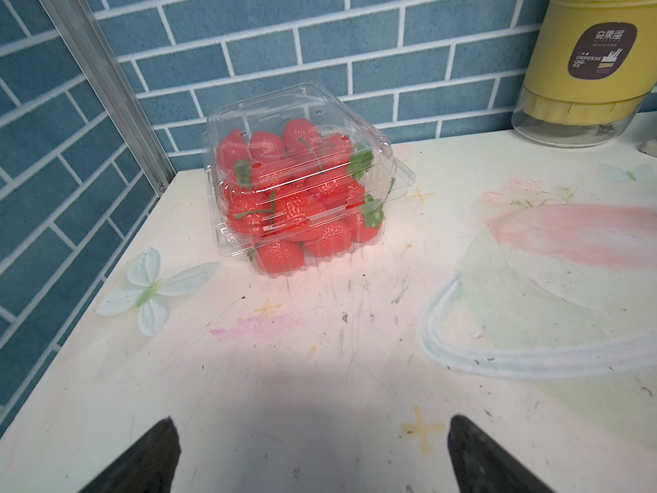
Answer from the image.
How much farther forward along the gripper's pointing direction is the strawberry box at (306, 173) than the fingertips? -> approximately 6.6 inches
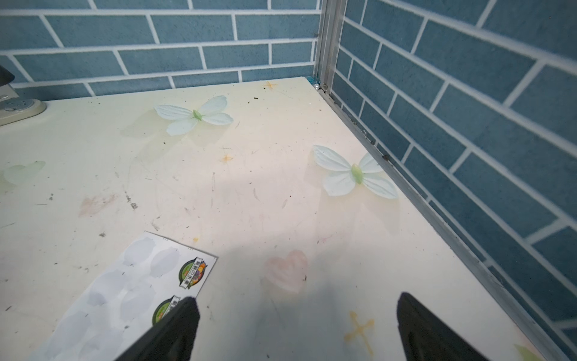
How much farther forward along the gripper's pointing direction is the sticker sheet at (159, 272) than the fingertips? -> approximately 2.2 inches
